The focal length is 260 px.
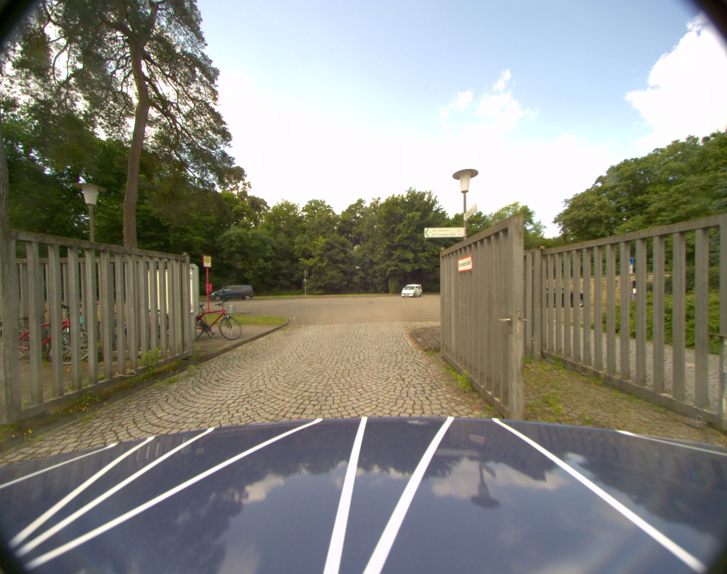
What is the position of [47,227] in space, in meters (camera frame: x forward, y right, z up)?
(25.85, -32.15, 6.29)

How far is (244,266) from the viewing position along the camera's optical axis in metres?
44.9

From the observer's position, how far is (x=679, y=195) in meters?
24.9

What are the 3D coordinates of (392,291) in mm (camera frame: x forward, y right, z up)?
(45920, 4990, -355)

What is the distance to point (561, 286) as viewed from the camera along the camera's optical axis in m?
4.59

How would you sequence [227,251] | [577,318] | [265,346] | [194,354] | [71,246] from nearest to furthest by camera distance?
1. [577,318]
2. [194,354]
3. [265,346]
4. [71,246]
5. [227,251]

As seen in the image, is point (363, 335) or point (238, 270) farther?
point (238, 270)

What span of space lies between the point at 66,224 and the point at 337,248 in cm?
3292

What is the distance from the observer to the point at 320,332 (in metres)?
9.91

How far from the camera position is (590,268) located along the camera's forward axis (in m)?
3.96

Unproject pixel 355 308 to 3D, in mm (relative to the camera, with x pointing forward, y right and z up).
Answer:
(19461, -711, -1387)

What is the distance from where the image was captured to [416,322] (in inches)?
452

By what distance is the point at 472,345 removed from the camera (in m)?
3.65

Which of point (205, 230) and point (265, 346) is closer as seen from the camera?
point (265, 346)

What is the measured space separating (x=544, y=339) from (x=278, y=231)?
171 ft

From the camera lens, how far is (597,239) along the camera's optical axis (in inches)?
1619

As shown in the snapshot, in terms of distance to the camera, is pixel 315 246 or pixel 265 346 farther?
pixel 315 246

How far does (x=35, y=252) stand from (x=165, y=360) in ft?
8.54

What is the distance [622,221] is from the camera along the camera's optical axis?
34.4m

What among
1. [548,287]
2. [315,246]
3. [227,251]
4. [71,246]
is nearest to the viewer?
[548,287]

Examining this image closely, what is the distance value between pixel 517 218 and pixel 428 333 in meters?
68.0

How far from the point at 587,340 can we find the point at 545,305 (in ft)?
3.53

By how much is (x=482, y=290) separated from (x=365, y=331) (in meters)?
6.83
